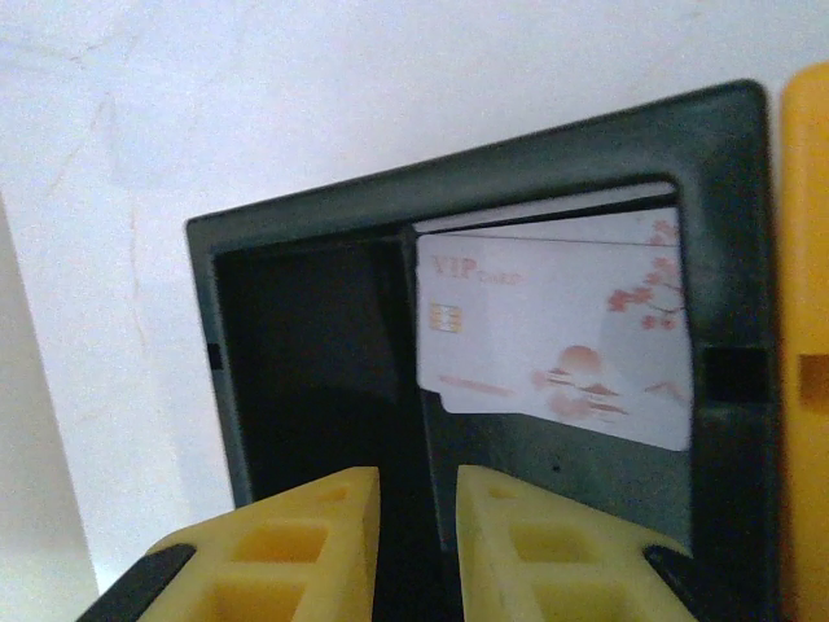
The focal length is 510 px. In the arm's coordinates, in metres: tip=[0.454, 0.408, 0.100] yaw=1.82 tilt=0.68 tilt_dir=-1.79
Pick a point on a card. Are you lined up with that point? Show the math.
Card: pixel (557, 337)
Spot straight below the gripper: (561, 389)
Gap right in the picture ≈ -0.002 m
Gap up in the picture ≈ 0.016 m
Picture right, in the arm's axes = (cos(yaw), sin(yaw)) = (cos(1.82), sin(1.82)) = (-0.247, 0.969)
Picture up, in the arm's axes = (-sin(yaw), cos(yaw)) = (-0.969, -0.247)
Move = gap right × picture right + gap up × picture up = -0.002 × (-0.247, 0.969) + 0.016 × (-0.969, -0.247) = (-0.015, -0.006) m
Goal = tip + move = (0.454, 0.408) + (-0.015, -0.006) = (0.439, 0.402) m
Length of the move = √((-0.015)² + (-0.006)²) = 0.016 m
Lined up (within 0.02 m)? 0.016 < 0.02, so yes
